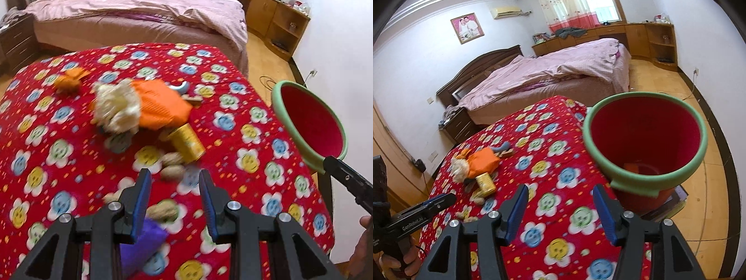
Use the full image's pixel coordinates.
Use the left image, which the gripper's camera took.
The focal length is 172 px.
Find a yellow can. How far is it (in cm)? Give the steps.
Location: (187, 143)
Opposite edges: (176, 129), (198, 159)
Size in the image = √((198 − 176)² + (159 − 129)²) = 37 px
True size ≈ 4.2 cm
Distance = focal length × true size ÷ size in the image = 172 × 4.2 ÷ 37 = 19.5 cm
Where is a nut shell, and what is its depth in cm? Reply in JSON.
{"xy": [164, 211], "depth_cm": 15.8}
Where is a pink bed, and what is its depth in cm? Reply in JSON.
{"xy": [135, 9], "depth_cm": 83.1}
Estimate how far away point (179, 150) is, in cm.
19.7
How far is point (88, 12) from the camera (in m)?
0.87
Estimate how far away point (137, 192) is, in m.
0.09
